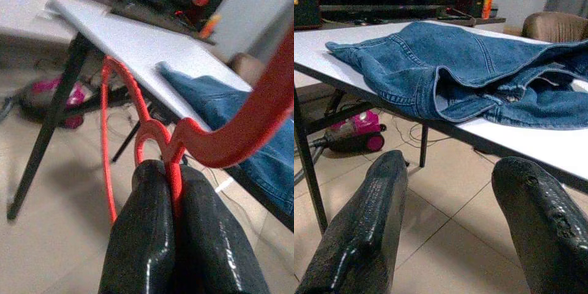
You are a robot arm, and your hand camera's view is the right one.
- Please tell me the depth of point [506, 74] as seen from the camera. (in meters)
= 0.312
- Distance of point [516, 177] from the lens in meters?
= 0.083
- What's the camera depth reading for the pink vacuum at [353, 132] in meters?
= 1.241
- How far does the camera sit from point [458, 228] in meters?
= 0.980
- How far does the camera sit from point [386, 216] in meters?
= 0.063
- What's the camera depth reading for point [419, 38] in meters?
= 0.394
